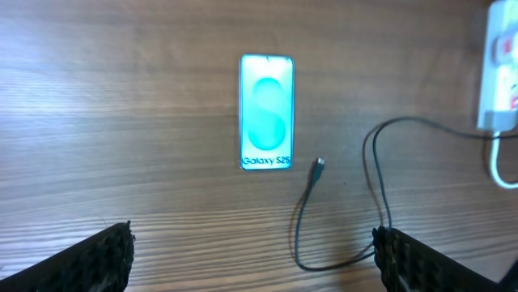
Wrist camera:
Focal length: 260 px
**Question:** Report the depth value at the phone located at column 267, row 71. Use meters. Roughly is fine.
**Answer:** 0.33 meters

**Question:** Is the phone located at column 267, row 71 left or right of the robot hand?
**Answer:** right

**Question:** wrist view, fingers at the phone located at column 267, row 71, up or down?
**Answer:** up

